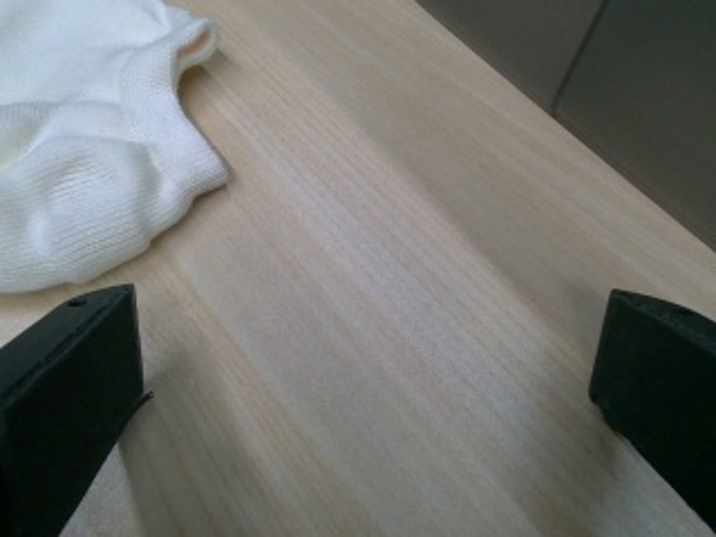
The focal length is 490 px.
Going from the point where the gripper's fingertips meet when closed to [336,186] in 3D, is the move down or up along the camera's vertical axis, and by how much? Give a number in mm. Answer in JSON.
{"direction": "up", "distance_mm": 27}

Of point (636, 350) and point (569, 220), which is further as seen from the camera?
point (569, 220)

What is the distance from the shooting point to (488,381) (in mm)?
100

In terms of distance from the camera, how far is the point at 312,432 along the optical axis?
9.3 cm

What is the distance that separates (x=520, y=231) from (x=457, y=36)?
0.07 metres

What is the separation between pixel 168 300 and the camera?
0.338 feet

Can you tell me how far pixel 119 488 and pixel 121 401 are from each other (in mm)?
24

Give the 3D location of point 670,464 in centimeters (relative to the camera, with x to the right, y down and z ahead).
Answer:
(4.4, 2.8, 7.2)

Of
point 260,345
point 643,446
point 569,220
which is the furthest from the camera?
point 569,220

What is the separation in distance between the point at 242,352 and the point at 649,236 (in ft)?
0.32

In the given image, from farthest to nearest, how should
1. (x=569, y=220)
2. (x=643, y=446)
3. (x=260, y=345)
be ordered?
(x=569, y=220)
(x=260, y=345)
(x=643, y=446)

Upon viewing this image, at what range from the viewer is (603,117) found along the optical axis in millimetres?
123

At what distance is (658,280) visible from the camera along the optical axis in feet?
0.37

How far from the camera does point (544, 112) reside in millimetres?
136

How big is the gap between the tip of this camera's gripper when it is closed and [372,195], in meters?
0.03

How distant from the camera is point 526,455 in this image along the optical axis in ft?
0.31

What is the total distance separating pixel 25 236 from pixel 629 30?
0.13 m

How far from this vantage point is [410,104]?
135mm

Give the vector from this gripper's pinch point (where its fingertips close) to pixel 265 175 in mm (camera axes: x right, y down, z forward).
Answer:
(-23, -30, 8)

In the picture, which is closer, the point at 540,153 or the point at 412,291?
the point at 412,291

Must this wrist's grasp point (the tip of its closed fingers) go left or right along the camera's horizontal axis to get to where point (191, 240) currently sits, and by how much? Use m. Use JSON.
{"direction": "left", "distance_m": 0.038}

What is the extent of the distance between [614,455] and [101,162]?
0.12 m

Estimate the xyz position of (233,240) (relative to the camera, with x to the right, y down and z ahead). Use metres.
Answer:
(-0.029, -0.007, 0.111)

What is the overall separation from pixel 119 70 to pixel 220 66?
0.093ft

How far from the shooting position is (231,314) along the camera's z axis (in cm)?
10.3

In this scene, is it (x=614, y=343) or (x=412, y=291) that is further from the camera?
(x=412, y=291)

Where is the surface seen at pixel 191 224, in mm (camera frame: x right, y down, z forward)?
(-40, -10, 112)
